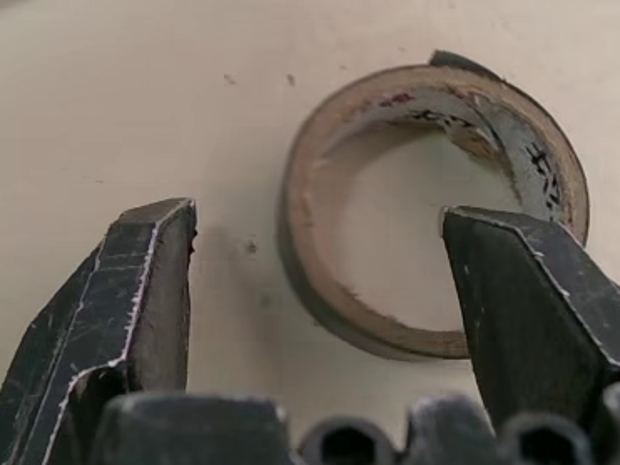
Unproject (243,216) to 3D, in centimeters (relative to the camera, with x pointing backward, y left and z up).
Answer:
(-11.9, 1.2, 0.3)

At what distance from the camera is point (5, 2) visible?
123mm

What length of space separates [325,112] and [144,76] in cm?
3.6

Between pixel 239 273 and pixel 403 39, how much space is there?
5.8cm

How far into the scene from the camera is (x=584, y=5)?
14.1 cm

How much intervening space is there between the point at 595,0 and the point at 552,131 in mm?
45

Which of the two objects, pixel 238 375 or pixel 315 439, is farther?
pixel 238 375

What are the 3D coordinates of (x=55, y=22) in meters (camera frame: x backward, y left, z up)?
(-0.124, 0.049, 0.040)

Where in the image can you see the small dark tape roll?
(431,209)

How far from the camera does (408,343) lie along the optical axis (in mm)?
103

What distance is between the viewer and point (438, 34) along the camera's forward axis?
0.444 feet

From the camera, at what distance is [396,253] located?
0.118m

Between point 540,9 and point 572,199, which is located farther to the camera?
point 540,9

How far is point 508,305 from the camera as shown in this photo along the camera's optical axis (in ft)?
0.287

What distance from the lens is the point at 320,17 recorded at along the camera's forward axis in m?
0.132

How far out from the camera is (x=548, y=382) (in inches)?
2.96

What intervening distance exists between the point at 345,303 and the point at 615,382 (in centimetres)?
4.5
